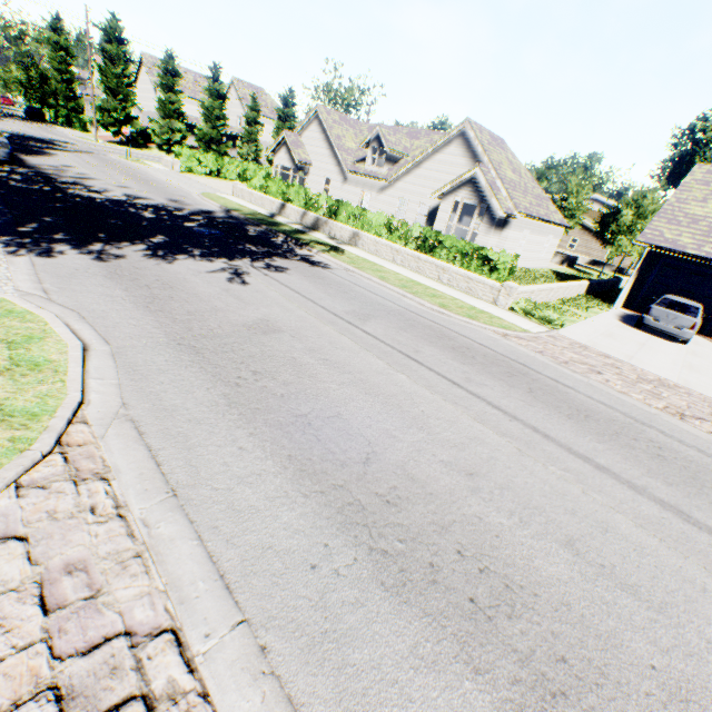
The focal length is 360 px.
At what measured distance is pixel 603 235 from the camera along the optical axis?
1214 inches

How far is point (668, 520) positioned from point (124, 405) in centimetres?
713

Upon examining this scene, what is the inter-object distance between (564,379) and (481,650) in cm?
697

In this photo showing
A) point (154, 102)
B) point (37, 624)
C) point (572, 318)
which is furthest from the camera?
point (154, 102)

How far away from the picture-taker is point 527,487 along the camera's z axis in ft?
15.3

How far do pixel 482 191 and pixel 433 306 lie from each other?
47.1 feet

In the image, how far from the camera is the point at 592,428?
21.3ft

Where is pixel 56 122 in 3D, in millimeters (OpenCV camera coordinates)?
(-46110, -35844, 54750)

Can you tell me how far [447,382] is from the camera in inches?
269

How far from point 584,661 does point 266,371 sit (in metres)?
4.89

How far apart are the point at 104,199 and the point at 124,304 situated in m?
11.0

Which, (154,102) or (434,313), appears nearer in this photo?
(434,313)

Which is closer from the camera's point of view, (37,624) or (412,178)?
(37,624)

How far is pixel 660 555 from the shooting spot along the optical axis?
4.13 m

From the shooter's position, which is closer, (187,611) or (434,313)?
(187,611)

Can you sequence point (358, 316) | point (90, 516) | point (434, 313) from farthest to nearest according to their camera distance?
point (434, 313), point (358, 316), point (90, 516)

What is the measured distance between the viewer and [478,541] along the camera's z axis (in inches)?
146

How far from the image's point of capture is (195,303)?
7.44 metres

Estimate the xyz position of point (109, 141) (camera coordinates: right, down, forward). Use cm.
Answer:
(-3050, -2651, 4406)

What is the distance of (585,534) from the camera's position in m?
4.16

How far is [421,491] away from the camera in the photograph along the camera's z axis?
416 centimetres

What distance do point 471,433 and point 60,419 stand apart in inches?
205

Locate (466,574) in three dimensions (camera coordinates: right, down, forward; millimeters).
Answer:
(1040, 2054, 3346)
